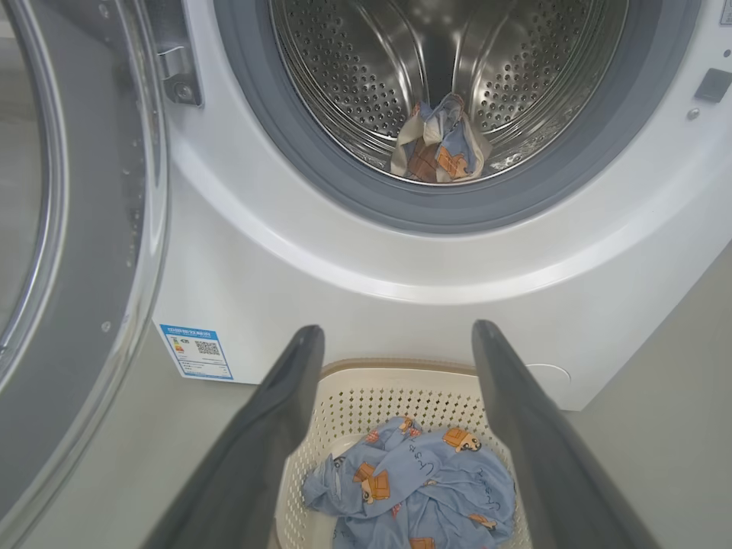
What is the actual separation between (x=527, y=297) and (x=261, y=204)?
0.903 ft

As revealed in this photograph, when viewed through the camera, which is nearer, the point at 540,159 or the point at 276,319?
the point at 540,159

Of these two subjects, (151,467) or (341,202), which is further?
(151,467)

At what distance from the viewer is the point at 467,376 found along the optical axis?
1.426 ft

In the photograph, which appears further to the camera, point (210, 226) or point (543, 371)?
point (543, 371)

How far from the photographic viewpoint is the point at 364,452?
18.13 inches

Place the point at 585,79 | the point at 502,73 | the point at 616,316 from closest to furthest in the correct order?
the point at 585,79 → the point at 616,316 → the point at 502,73

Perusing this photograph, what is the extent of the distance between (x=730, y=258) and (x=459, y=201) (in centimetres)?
102.7

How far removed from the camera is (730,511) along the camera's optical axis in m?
0.433

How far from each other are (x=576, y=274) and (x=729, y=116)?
17.3cm

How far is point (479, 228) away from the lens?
0.349 m

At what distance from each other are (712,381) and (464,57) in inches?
27.01

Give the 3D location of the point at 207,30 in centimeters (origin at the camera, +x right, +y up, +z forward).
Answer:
(-10.6, 16.5, 25.9)

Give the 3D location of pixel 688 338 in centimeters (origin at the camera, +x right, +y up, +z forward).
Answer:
(62.2, -12.5, 65.8)

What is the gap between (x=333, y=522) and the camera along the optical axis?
16.38 inches

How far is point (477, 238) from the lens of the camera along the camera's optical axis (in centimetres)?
35.7

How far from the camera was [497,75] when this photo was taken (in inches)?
20.82

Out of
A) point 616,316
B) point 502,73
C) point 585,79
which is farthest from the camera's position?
point 502,73

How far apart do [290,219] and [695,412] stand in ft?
2.218

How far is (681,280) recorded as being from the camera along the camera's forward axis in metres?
0.343

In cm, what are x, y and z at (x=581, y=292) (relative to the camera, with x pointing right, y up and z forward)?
(22.0, -1.9, 36.4)

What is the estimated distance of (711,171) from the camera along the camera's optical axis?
0.269 meters

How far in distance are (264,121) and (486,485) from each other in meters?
0.445
